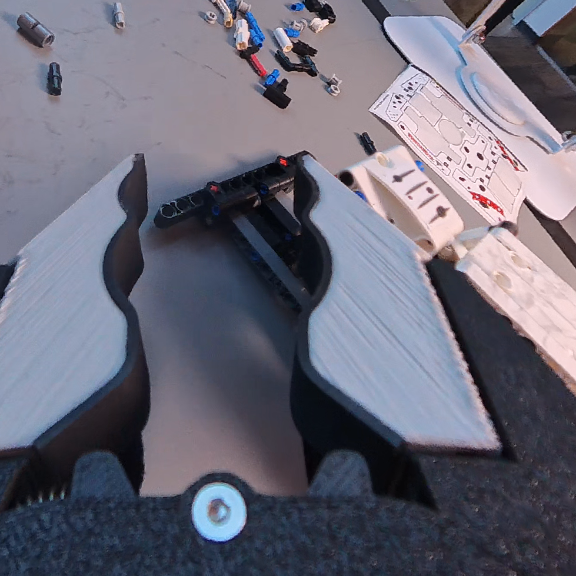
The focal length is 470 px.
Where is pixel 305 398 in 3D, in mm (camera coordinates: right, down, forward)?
(2, 16, 79)

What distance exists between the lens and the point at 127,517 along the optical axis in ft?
0.178

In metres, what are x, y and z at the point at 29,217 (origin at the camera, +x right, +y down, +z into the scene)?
(-0.095, -0.026, 0.161)

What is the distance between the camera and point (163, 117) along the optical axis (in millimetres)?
218

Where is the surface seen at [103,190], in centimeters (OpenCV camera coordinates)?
(-4.5, -2.4, 10.8)

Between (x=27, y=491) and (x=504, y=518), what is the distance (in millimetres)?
57

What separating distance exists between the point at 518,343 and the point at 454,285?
0.048 ft

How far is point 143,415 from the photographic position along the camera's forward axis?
8.1 centimetres

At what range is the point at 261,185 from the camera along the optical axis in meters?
0.217

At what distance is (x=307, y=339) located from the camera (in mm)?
81

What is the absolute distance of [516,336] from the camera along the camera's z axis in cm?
8.6

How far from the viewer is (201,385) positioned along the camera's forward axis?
0.578 feet

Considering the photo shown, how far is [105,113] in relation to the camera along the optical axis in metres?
0.199

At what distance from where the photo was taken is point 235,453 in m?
0.174
